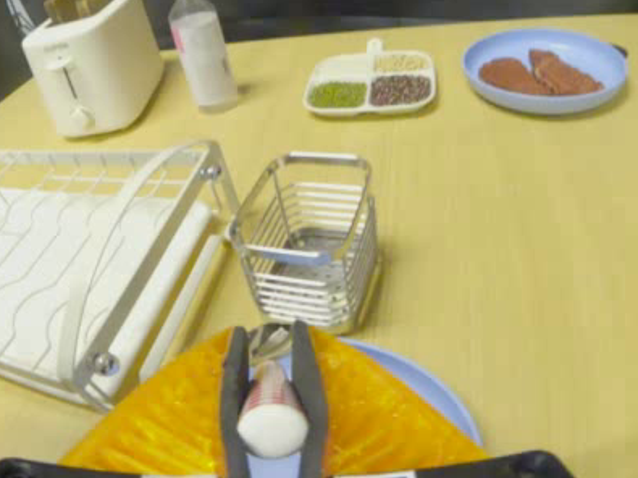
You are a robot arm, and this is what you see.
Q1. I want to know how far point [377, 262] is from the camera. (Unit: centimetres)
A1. 40.3 cm.

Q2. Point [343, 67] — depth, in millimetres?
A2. 647 mm.

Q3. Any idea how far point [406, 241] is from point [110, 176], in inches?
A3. 13.4 in.

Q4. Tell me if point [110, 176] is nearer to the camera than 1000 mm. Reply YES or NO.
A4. YES.

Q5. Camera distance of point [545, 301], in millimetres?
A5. 356 mm.

